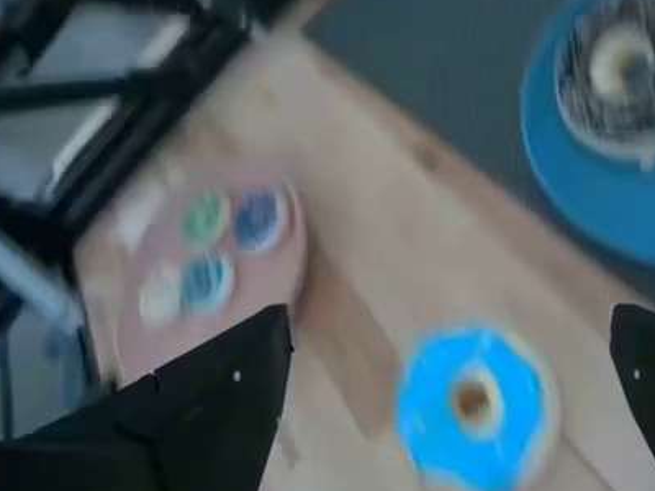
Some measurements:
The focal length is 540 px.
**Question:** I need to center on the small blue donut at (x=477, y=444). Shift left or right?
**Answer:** right

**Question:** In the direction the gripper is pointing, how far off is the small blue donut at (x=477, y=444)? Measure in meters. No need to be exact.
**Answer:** approximately 0.10 m

